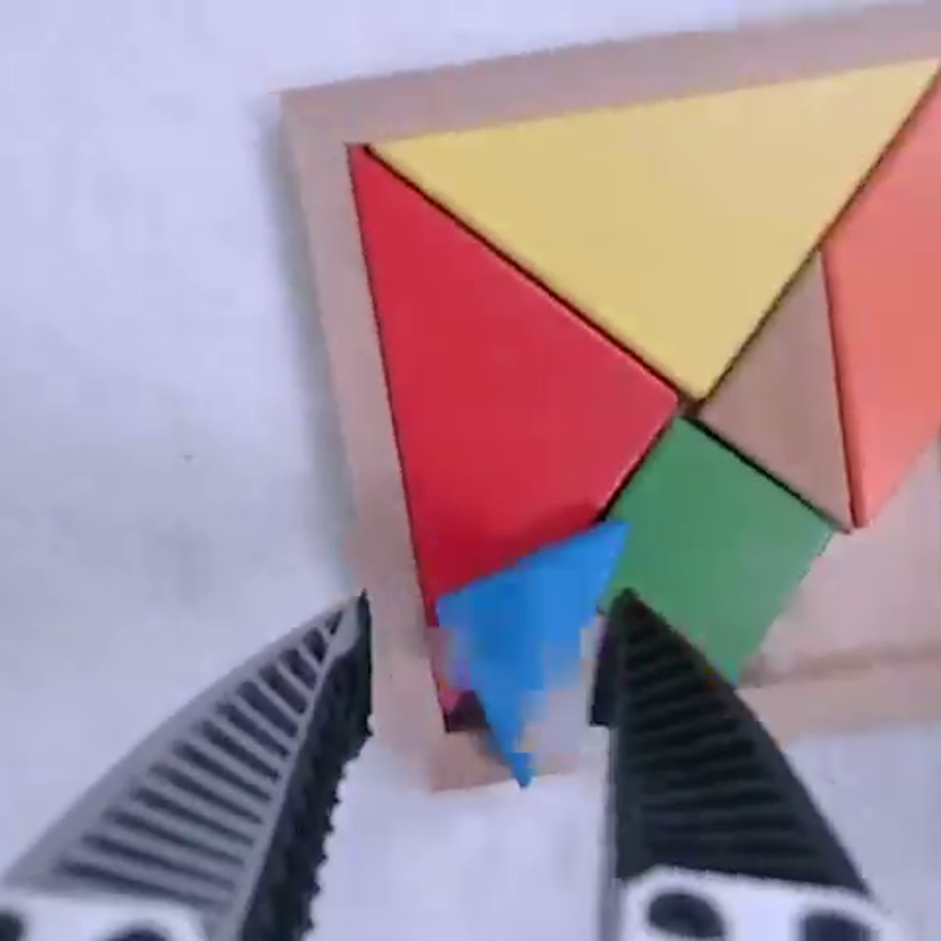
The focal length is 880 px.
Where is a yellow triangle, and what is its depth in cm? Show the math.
Position in the image: (659, 218)
Edge pixels: (655, 100), (699, 397)
Span in pixels = √((699 − 655)² + (397 − 100)²) = 300 px
Physical span ≈ 4.9 cm
Distance from the camera = focal length × physical span ÷ span in pixels = 880 × 4.9 ÷ 300 = 14.4 cm
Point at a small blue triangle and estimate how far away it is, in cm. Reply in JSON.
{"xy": [532, 628], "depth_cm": 13.6}
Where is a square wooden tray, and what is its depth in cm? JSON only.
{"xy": [353, 353], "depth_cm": 14.9}
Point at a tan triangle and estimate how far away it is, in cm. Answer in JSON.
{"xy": [787, 402], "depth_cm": 15.1}
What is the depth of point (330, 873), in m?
0.165
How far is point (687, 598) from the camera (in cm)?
15.4
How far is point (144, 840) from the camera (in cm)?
8.4
